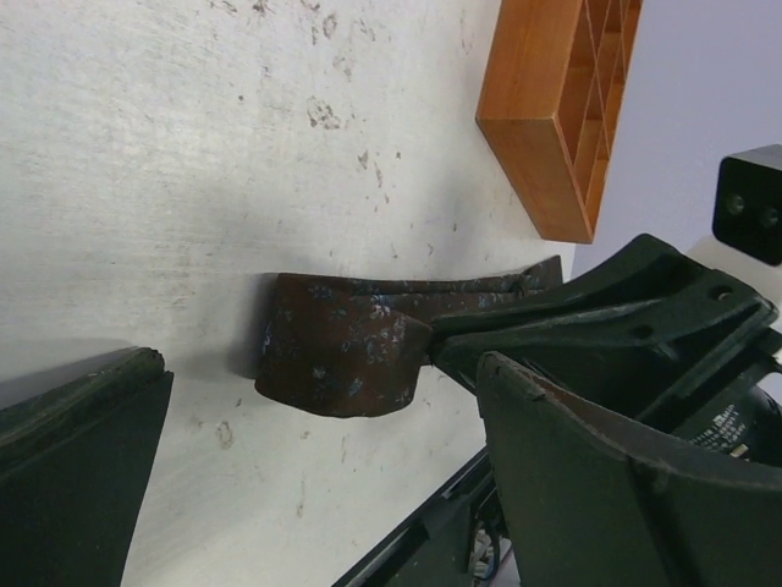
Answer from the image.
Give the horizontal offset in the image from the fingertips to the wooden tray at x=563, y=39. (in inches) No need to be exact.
5 inches to the right

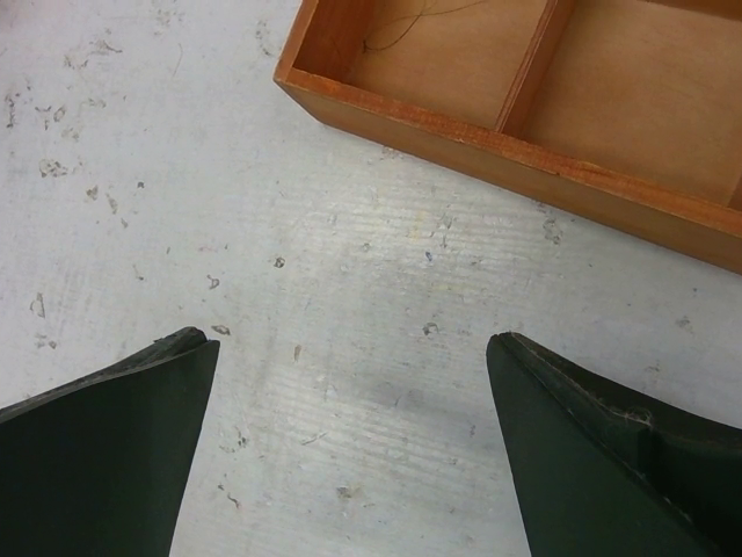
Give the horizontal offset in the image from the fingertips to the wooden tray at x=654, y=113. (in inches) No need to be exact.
5 inches to the right

